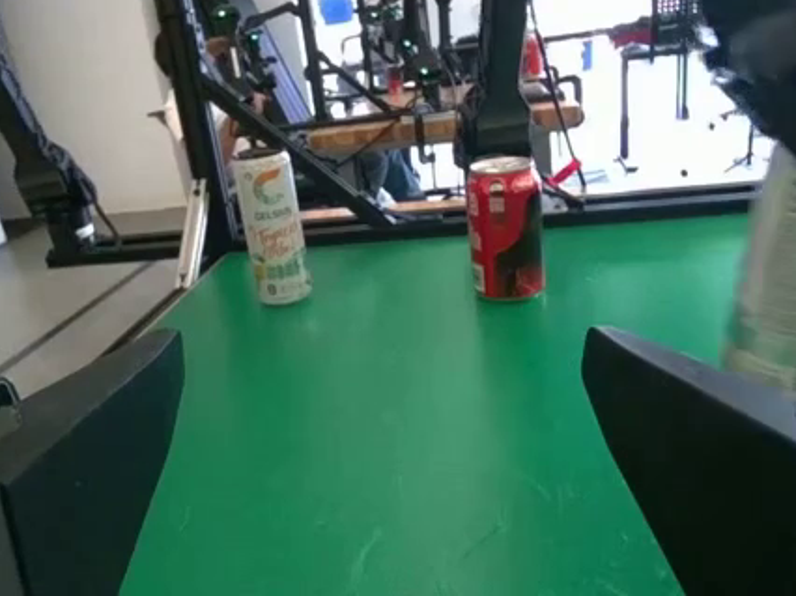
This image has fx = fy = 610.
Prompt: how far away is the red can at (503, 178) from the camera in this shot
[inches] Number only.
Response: 20.8

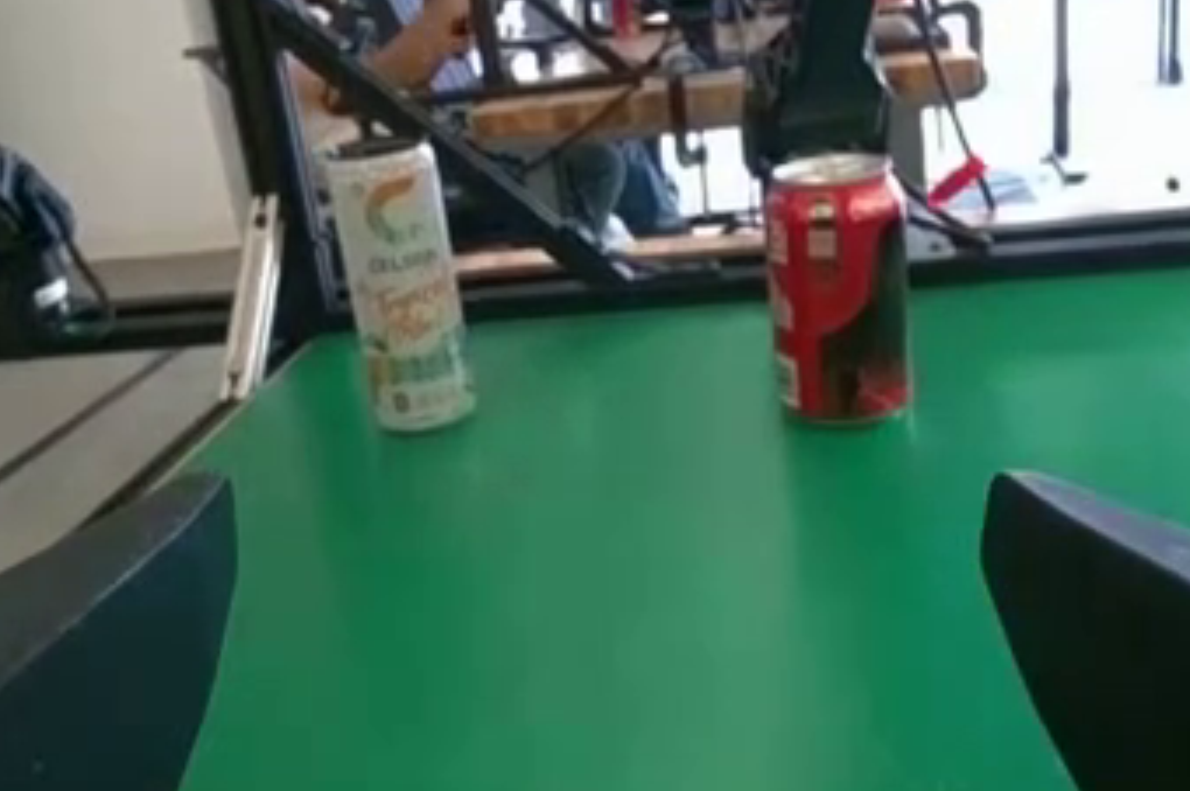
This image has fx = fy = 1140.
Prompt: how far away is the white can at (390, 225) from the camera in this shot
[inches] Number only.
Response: 23.8

